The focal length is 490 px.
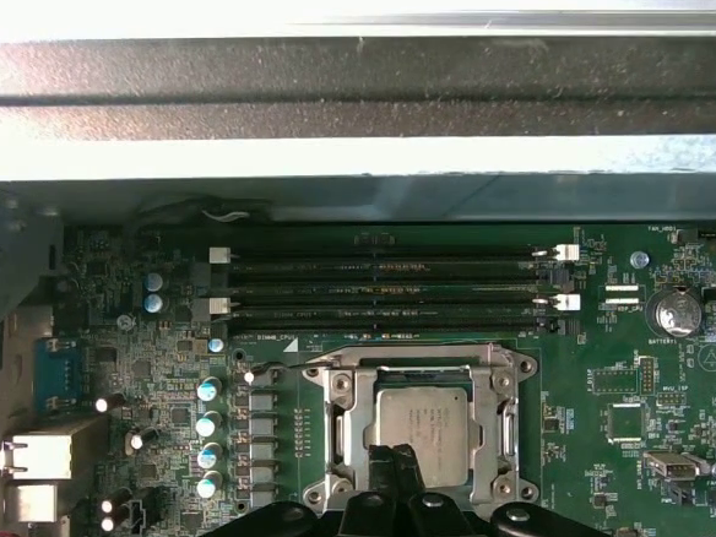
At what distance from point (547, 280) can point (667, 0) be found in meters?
0.15

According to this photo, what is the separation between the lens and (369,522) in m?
0.10

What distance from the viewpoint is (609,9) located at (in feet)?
0.76

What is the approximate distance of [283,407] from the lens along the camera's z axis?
21.2 centimetres

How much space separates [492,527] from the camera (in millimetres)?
103

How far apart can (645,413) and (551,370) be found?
47 mm

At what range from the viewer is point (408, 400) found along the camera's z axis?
0.20m

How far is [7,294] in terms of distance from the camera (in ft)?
0.51

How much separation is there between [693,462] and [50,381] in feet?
0.90

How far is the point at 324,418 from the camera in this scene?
0.21 meters

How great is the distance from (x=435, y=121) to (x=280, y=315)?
0.16m

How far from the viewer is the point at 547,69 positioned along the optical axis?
6.4 cm

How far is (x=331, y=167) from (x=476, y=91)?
0.071 ft

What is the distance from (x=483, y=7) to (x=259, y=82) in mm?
211

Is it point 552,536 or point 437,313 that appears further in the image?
point 437,313

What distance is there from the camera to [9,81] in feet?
0.21

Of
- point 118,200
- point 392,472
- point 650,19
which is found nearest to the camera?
point 392,472

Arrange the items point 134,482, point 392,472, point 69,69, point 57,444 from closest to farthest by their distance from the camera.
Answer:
point 69,69, point 392,472, point 57,444, point 134,482

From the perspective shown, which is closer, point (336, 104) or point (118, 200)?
point (336, 104)

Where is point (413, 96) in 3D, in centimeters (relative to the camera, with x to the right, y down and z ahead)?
(0.7, -2.3, 6.5)

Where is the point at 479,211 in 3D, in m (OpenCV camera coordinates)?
(0.049, -0.023, 0.193)

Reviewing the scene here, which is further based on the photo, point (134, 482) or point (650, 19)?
point (650, 19)

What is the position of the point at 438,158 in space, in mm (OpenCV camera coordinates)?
(11, -15, 66)
